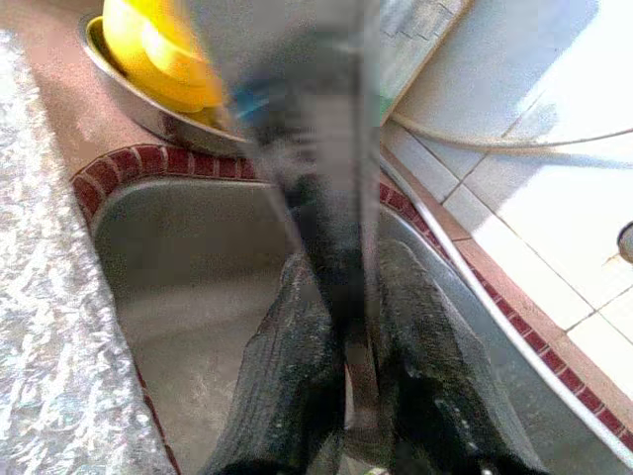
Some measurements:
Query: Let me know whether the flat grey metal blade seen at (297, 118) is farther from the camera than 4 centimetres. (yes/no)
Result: yes
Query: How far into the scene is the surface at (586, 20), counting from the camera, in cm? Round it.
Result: 39
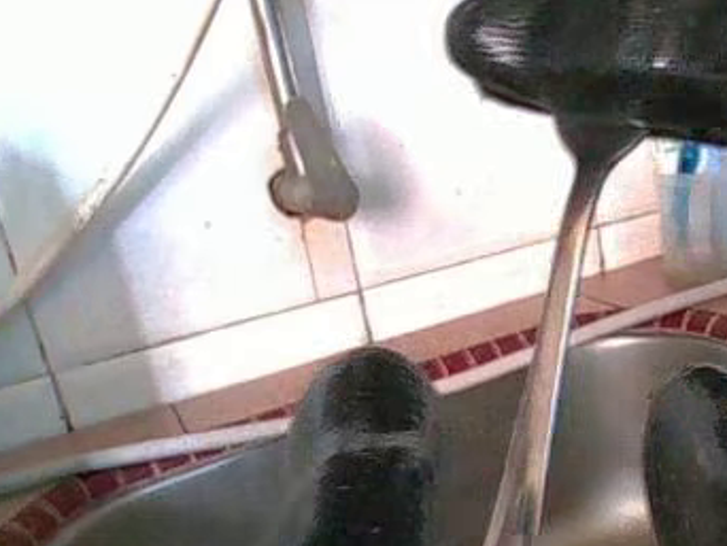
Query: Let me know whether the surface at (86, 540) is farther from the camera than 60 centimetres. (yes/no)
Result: no
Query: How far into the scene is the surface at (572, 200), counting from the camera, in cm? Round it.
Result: 16
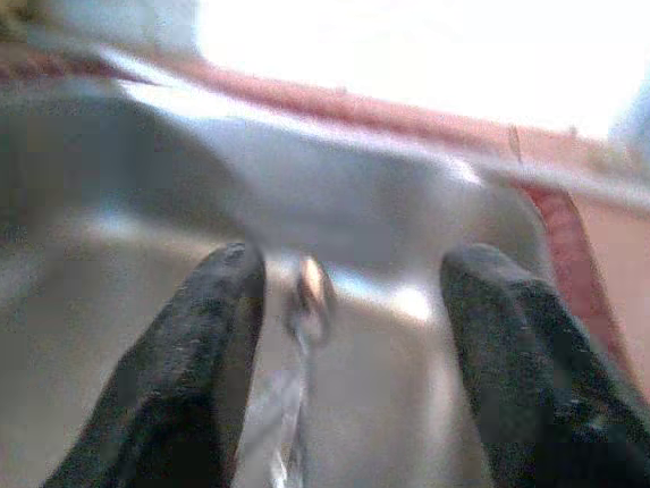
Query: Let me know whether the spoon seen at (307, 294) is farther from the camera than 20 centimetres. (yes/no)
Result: yes
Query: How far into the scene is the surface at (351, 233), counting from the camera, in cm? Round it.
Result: 35
